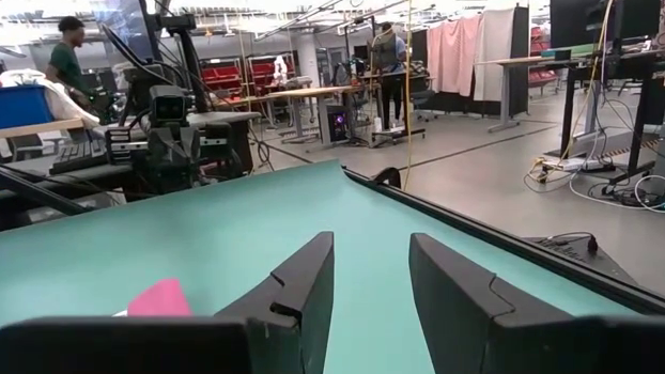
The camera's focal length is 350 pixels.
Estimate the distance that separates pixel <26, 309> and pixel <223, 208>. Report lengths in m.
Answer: 0.305 m.
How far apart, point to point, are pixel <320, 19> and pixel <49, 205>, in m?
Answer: 4.860 m.
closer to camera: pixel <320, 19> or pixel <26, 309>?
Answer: Pixel <26, 309>.
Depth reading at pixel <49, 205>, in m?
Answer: 0.648 m.
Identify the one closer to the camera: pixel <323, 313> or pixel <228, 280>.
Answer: Pixel <323, 313>.
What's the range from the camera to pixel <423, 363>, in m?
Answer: 0.284 m.
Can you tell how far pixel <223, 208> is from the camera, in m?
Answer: 0.642 m.
